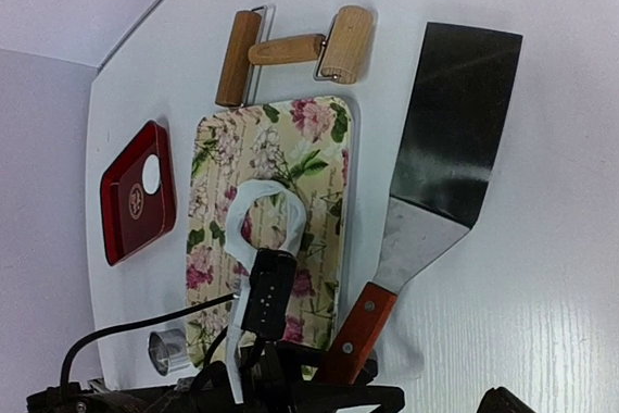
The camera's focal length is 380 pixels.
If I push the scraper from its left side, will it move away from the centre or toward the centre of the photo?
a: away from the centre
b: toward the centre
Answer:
a: away from the centre
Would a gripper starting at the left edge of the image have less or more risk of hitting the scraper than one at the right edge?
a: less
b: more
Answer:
a: less
